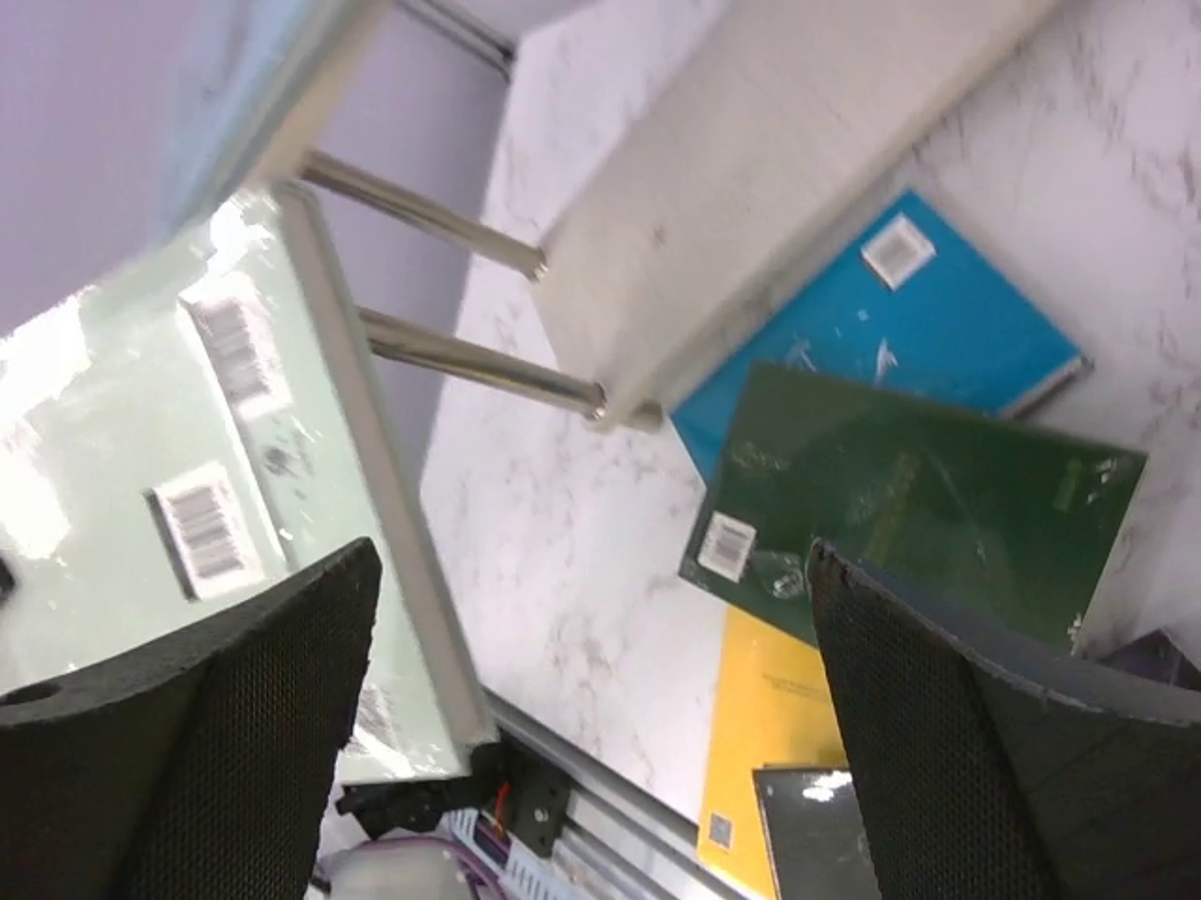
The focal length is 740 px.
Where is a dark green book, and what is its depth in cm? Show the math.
Pixel: (995, 514)
Endpoints: (711, 482), (1098, 578)
Apparent size = sqrt((1098 - 711)**2 + (578 - 482)**2) = 399 px
True size ~ 21.1 cm
Depth = focal length * true size / apparent size = 740 * 21.1 / 399 = 39.1 cm
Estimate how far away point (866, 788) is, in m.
0.116
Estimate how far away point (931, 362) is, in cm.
40.8
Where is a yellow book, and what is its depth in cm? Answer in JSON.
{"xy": [774, 711], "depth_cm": 46.0}
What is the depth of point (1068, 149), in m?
0.403
